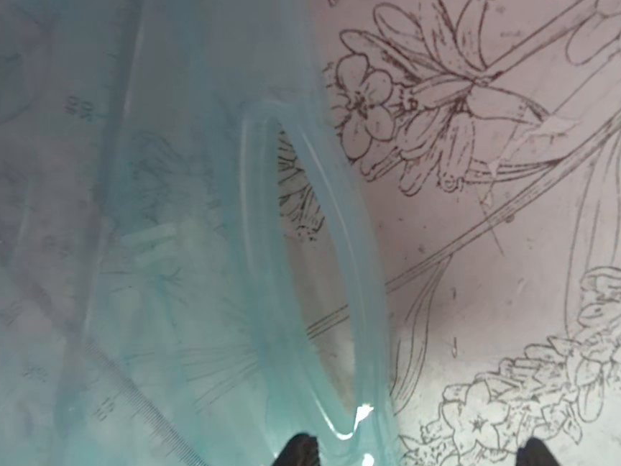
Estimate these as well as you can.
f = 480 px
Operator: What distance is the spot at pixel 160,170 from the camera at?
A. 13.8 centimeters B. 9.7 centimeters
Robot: A.
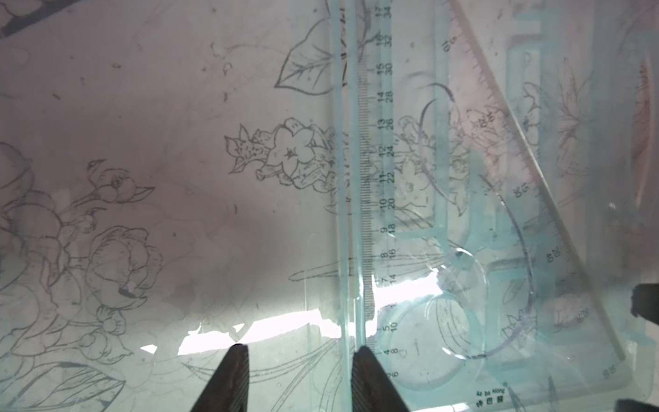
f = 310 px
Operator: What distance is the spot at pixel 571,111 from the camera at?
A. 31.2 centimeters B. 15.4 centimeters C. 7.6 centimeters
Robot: B.
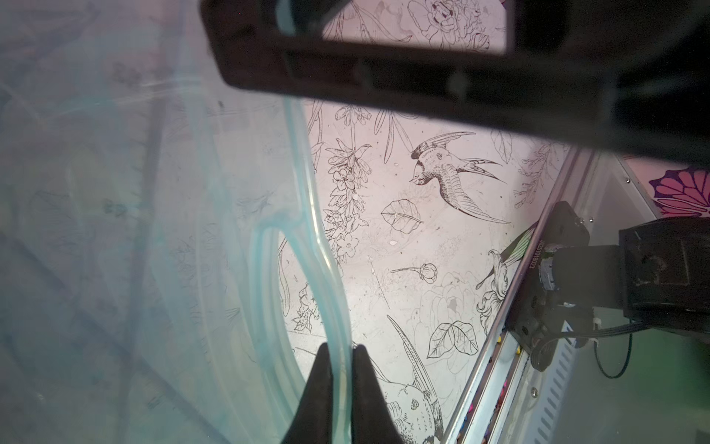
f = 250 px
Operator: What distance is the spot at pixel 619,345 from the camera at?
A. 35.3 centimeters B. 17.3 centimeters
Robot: A.
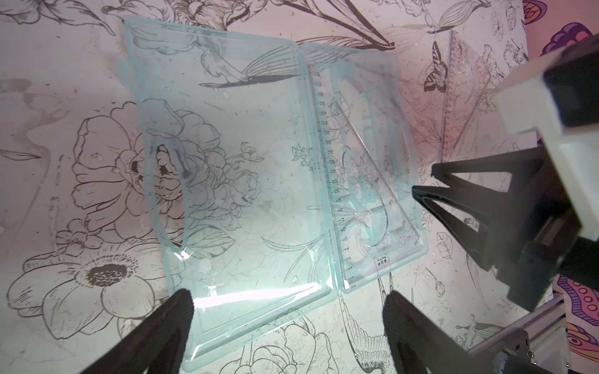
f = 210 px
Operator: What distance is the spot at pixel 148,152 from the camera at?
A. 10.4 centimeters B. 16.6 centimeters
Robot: B.
